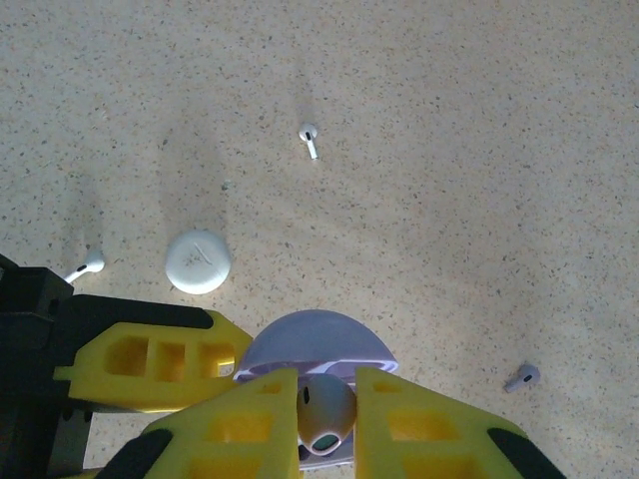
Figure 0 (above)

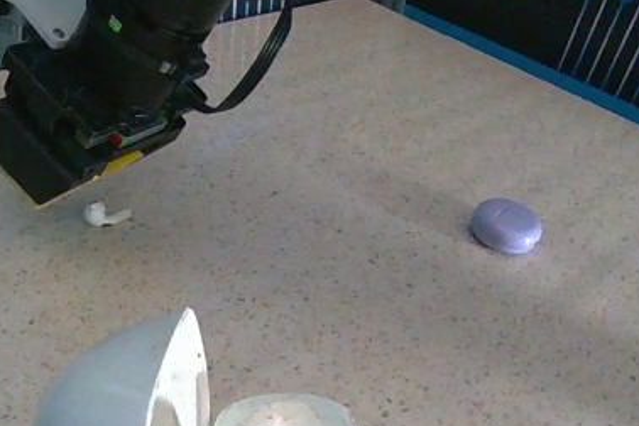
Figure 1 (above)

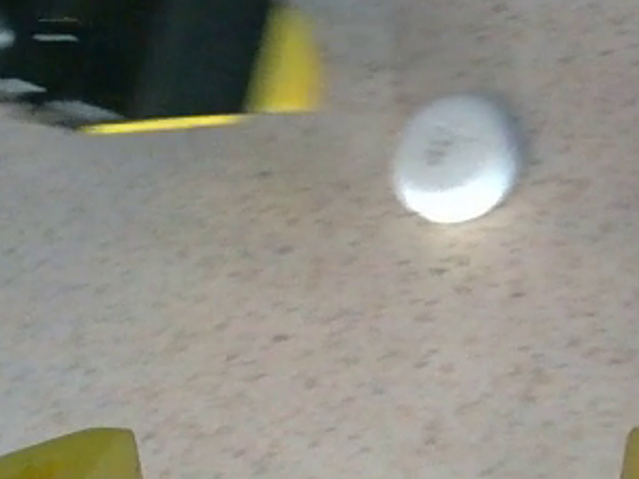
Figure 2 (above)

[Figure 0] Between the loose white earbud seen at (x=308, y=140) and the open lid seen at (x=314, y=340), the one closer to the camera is the open lid.
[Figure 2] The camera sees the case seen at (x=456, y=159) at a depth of 0.304 m.
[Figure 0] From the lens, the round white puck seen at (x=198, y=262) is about 0.293 m away.
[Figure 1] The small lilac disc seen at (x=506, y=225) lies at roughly 0.461 m from the camera.
